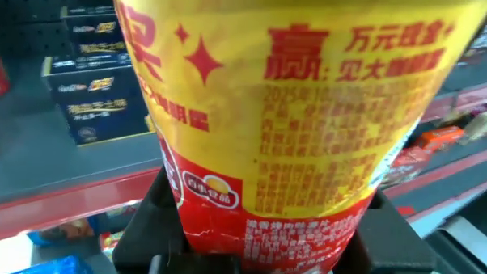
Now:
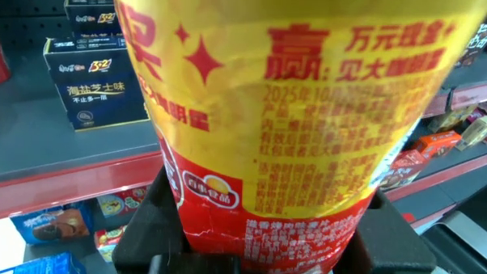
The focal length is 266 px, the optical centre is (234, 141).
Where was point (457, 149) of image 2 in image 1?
[459, 144]
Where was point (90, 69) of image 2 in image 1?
[90, 88]
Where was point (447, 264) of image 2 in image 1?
[447, 269]
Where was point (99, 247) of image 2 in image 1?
[105, 249]
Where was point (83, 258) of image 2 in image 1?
[89, 258]
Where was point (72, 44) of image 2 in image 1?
[72, 63]
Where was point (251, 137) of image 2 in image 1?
moved
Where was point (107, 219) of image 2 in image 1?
[111, 219]
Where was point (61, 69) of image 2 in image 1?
[61, 89]
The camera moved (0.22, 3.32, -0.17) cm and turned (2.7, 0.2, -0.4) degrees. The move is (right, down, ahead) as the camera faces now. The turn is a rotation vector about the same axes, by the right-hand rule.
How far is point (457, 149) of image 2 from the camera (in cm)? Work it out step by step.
Match in image 1: (459, 144)
Lens distortion: small
Corrected for the turn = (459, 144) rotated by (-2.7, -0.2, 0.4) degrees = (458, 158)
Parallax in y = 158 - 149 = 9 px, too small to triangulate
Depth by eye: about 99.3 cm
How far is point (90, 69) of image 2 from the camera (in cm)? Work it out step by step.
Match in image 1: (90, 88)
Lens distortion: small
Corrected for the turn = (90, 88) rotated by (-2.7, -0.2, 0.4) degrees = (90, 100)
Parallax in y = 100 - 69 = 31 px
Pixels from centre = 100 - 141 = -41 px
Depth = (focal length * move down - pixels from centre * move ahead) / parallax = (266 * 3.32 - (-41) * (-0.17)) / 31 = (883.12 - 6.97) / 31 = 876.15 / 31 = 28.3 cm
